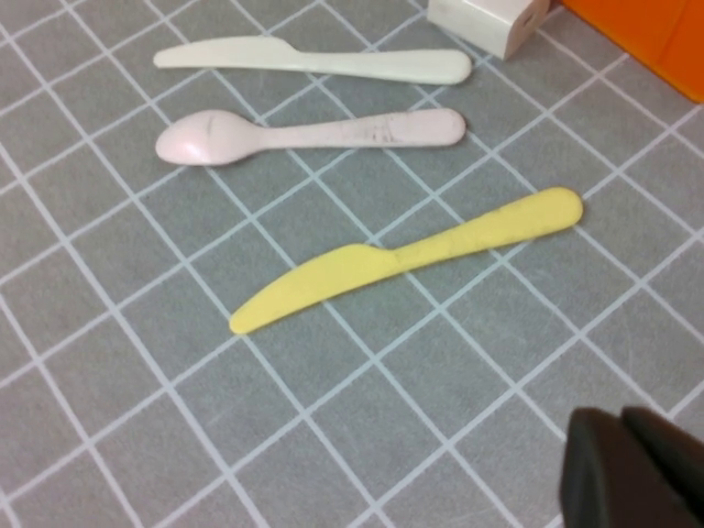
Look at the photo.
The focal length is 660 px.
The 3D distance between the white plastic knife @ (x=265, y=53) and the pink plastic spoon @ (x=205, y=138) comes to 2.9 inches.
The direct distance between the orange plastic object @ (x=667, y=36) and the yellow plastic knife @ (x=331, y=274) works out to 8.3 inches.
